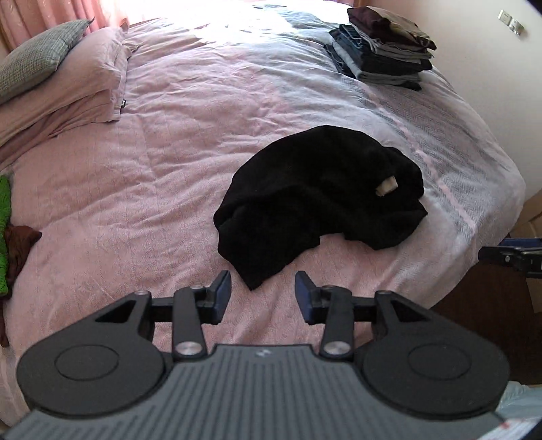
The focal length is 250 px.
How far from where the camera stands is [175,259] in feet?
1.388

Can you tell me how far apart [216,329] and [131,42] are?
110.4cm

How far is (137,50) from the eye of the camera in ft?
2.496

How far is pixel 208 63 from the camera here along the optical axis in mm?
706

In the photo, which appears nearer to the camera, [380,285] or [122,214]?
[380,285]

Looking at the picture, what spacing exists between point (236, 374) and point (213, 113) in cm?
61.8

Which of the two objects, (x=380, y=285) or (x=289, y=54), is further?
(x=289, y=54)

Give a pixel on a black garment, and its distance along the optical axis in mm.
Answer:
[318, 196], 429 mm

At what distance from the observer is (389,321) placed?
7.0 cm

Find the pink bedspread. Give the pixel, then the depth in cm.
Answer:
(136, 176), 51.2 cm

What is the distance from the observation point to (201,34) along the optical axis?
2.615ft

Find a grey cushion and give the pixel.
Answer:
[34, 58]

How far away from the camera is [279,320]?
37.8 cm

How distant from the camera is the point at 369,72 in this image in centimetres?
65.4

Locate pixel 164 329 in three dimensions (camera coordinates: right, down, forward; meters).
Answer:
(-0.155, 0.179, 0.354)

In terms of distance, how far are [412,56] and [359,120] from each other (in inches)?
13.21

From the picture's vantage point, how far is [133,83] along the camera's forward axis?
2.199 feet

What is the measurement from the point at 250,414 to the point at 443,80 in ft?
3.889

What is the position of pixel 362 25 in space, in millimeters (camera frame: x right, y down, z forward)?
(301, -576, 560)

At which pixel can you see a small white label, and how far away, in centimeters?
[386,186], 43.9 centimeters
